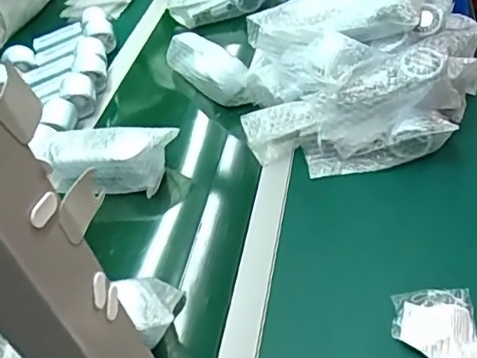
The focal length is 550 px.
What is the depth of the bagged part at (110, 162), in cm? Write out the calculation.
Edge pixels: (32, 153), (165, 157)
Actual span ≈ 19.1 cm
Apparent span = √((165 - 32)² + (157 - 153)²) = 133 px
Distance = focal length × actual span / apparent span = 550 × 19.1 / 133 = 79.0 cm
